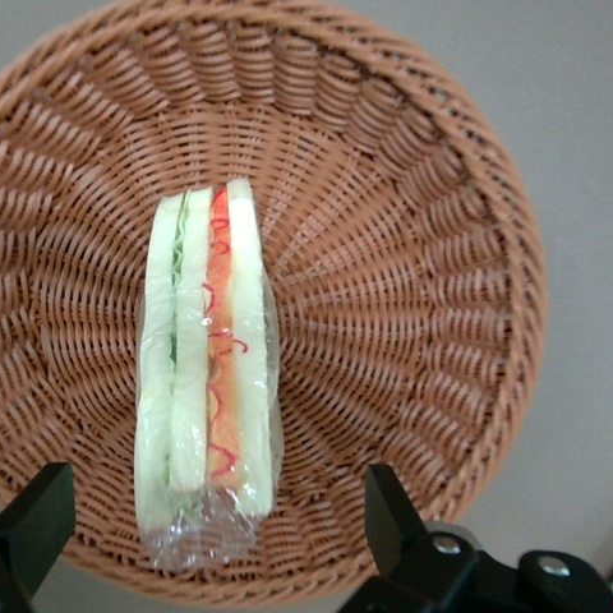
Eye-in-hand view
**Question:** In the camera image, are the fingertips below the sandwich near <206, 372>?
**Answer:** Yes.

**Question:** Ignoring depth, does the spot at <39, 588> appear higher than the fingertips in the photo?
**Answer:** No.

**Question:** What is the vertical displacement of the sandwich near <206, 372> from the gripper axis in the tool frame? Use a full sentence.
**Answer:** In the wrist camera image, the vertical offset of the sandwich near <206, 372> from the gripper's pointing line is 0.029 metres up.

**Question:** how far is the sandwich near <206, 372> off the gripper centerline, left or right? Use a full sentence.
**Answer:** I need to move sideways to line up with the sandwich near <206, 372>, and the move is 0.007 metres left.

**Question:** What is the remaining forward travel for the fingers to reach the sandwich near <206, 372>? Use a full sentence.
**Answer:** Depth-wise, along the approach, the sandwich near <206, 372> lies in front of the fingers by 0.018 metres.

